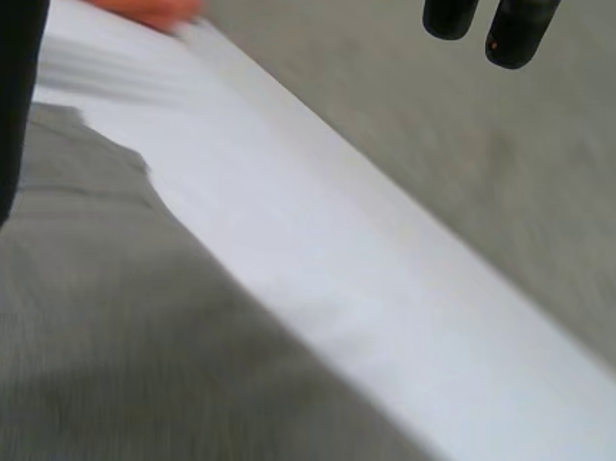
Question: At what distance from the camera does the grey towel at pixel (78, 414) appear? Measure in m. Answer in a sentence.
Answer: Along the camera's viewing axis, the grey towel at pixel (78, 414) is 0.192 m out.

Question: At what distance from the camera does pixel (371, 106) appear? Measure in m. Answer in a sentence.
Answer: Along the camera's viewing axis, pixel (371, 106) is 0.714 m out.

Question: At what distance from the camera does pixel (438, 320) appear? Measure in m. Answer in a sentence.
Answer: Along the camera's viewing axis, pixel (438, 320) is 0.427 m out.

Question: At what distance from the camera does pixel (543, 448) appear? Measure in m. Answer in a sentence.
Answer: Along the camera's viewing axis, pixel (543, 448) is 0.365 m out.

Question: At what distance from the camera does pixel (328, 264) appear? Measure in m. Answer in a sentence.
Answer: Along the camera's viewing axis, pixel (328, 264) is 0.394 m out.

